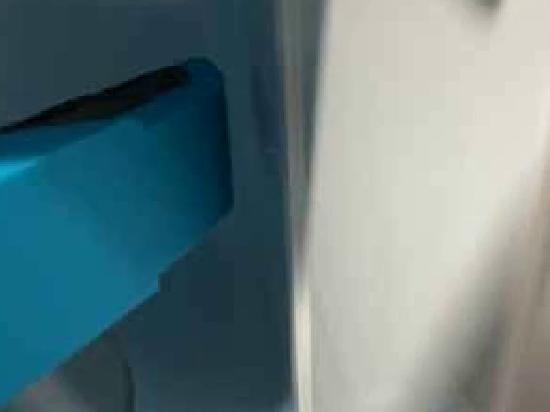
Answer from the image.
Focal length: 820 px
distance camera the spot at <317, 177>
About 13.2 centimetres from the camera.
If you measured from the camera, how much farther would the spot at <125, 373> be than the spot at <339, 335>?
That's about 7.5 centimetres.
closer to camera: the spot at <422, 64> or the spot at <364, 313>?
It looks like the spot at <422, 64> is nearer.
